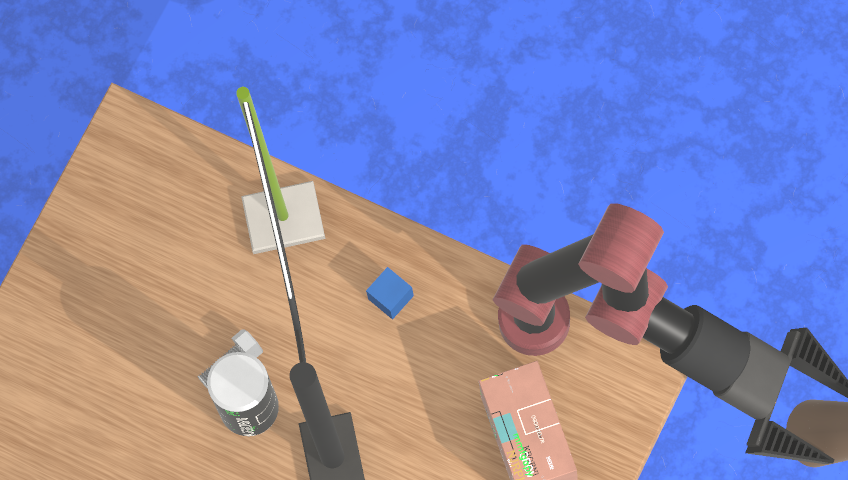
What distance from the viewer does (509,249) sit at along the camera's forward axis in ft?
14.310

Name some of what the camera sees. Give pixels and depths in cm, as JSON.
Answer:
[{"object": "can", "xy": [243, 394], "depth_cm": 338.5}]

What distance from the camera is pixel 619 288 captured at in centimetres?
308.6

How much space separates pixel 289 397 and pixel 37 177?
103.6 centimetres

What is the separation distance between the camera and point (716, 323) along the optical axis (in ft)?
10.504

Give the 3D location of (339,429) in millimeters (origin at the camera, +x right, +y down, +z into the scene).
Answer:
(-93, 208, 3478)

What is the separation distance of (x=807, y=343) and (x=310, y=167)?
1282 mm

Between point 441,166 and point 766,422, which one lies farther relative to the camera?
point 441,166

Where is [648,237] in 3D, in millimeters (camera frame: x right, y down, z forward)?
(217, -2, 3059)

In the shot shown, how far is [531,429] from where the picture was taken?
3.402 m

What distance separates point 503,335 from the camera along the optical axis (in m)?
3.493

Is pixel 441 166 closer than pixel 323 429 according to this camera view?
No

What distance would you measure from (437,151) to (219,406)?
1.091 meters

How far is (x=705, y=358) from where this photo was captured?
319.1 cm

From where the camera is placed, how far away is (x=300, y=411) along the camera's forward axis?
350.2 centimetres

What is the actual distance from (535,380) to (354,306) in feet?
0.795

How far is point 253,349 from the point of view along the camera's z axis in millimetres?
3498

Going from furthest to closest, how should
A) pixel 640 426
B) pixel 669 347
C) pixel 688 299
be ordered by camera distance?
pixel 688 299
pixel 640 426
pixel 669 347
